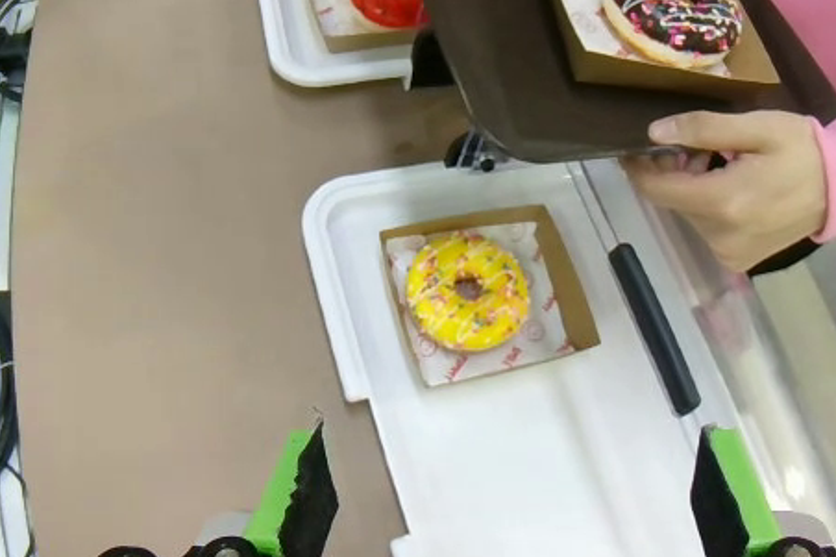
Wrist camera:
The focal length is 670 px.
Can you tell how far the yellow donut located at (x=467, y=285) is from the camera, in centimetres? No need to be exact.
Roughly 50 centimetres.

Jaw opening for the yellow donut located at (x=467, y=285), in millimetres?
Roughly 92 millimetres.

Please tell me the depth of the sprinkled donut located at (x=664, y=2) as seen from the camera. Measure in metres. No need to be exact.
Roughly 0.39 metres.

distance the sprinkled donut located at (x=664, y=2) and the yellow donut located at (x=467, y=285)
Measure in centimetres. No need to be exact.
Roughly 25 centimetres.

